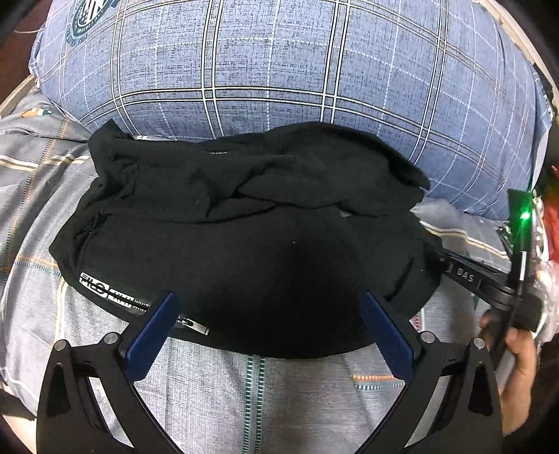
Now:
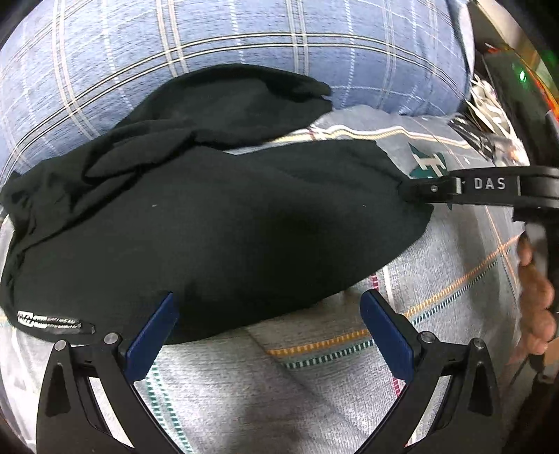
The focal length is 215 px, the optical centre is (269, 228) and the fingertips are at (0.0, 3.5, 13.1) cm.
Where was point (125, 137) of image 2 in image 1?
[276, 167]
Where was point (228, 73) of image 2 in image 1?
[363, 139]
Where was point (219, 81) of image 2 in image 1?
[352, 141]
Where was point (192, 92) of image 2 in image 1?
[328, 140]
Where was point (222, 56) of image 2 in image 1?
[365, 122]
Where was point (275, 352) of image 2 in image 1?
[356, 377]
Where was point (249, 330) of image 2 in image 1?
[346, 359]
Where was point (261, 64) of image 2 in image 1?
[389, 142]
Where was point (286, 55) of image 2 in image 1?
[410, 143]
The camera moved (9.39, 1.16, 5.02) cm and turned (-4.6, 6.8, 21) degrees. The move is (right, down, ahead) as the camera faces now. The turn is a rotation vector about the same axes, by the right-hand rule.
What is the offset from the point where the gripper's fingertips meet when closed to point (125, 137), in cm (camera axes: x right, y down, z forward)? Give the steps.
Match in image 1: (276, 167)
Lens distortion: too large to triangulate
Depth by eye ≈ 15.3 cm
Right of the camera ≈ -13.3 cm
Down from the camera ≈ -8.4 cm
Offset = (right, down, depth) - fingertips = (-13.3, -8.4, 15.3) - (0.0, 3.5, 13.1) = (-13.3, -11.9, 2.2) cm
If I closed now, would that point be between the fingertips? no
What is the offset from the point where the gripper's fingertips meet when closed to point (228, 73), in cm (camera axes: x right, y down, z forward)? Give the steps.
Match in image 1: (363, 139)
Lens distortion: too large to triangulate
Depth by eye ≈ 20.7 cm
Right of the camera ≈ -4.9 cm
Down from the camera ≈ -18.8 cm
Offset = (right, down, depth) - fingertips = (-4.9, -18.8, 20.7) - (0.0, 3.5, 13.1) = (-4.9, -22.3, 7.6) cm
If I closed now, would that point be between the fingertips? no
